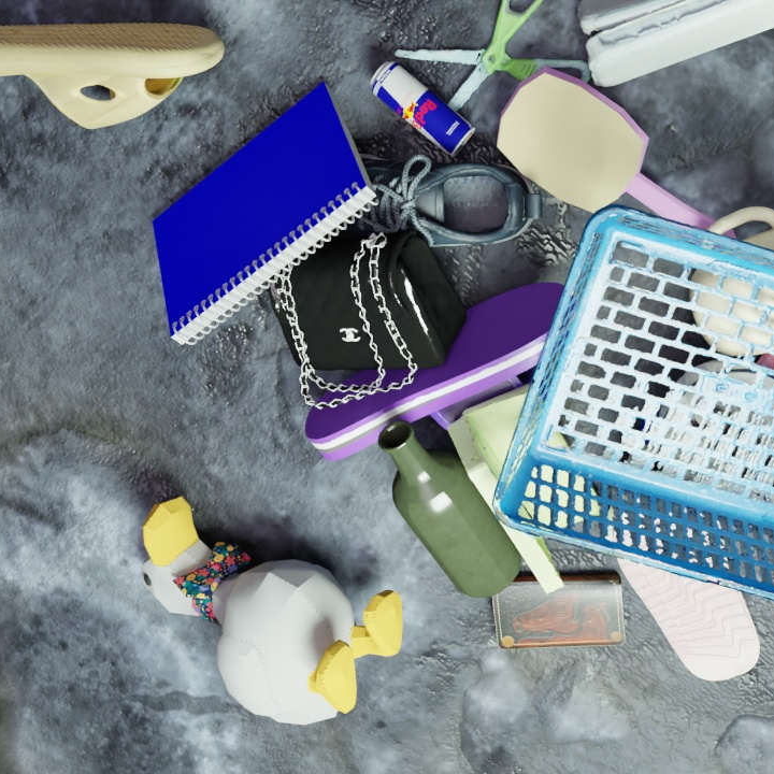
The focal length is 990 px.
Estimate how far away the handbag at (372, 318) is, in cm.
83.2
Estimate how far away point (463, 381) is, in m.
0.835
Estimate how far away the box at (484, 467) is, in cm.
85.1
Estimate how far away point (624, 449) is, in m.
0.895
